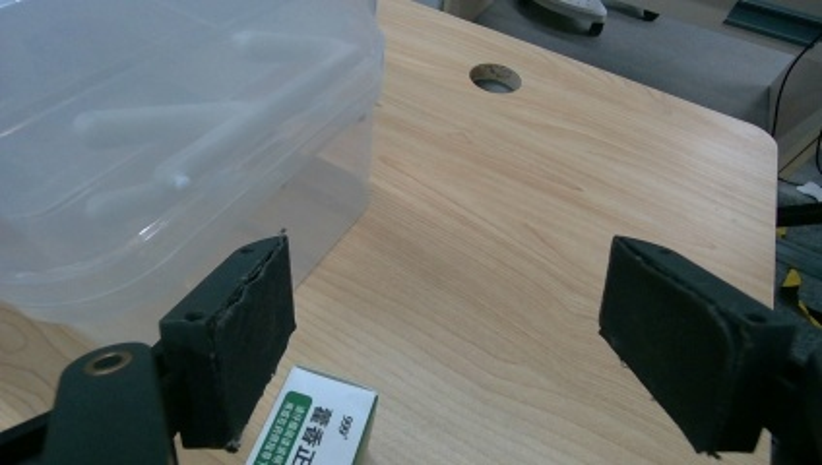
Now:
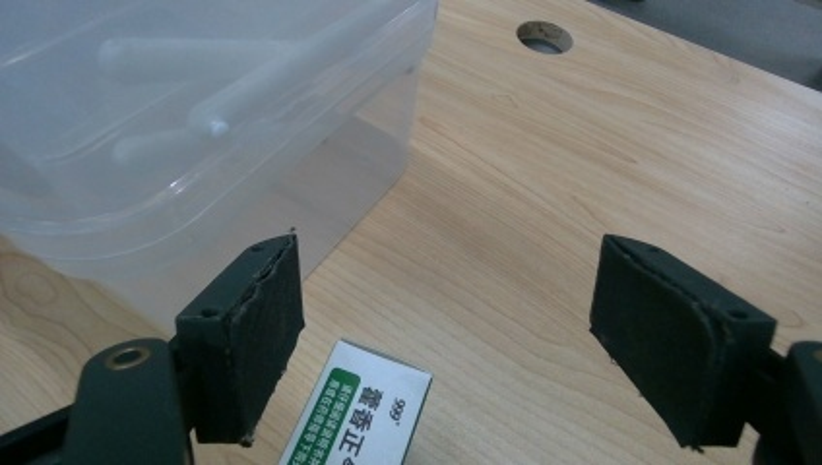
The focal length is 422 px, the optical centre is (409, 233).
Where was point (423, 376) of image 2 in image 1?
[369, 395]
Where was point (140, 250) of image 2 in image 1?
[110, 294]
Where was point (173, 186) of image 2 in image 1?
[142, 234]
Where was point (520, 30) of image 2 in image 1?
[473, 72]
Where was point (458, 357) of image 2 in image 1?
[420, 381]
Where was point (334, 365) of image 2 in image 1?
[289, 388]
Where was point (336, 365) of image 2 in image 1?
[291, 388]
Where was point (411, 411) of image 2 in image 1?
[358, 426]
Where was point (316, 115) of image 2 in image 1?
[274, 164]
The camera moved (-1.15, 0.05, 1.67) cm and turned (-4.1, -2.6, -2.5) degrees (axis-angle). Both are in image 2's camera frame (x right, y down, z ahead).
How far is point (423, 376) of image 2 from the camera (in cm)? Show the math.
In image 1: (369, 395)
Lens distortion: small
Corrected for the turn = (369, 395) rotated by (4.1, 2.6, 2.5) degrees = (383, 359)
Shift in x = 383 - 423 = -40 px
Pixels from centre = 383 - 409 = -26 px
Depth = (focal length * move right - pixels from centre * move ahead) / shift = (422 * (-1.15) - (-26) * 1.67) / (-40) = (-485.3 - (-43.42)) / (-40) = -441.88 / (-40) = 11.0 cm
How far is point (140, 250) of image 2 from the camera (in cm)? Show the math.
In image 1: (110, 294)
Lens distortion: small
Corrected for the turn = (110, 294) rotated by (4.1, 2.6, 2.5) degrees = (138, 250)
Shift in x = 138 - 140 = -2 px, too small to triangulate
Estimated depth: about 11.8 cm
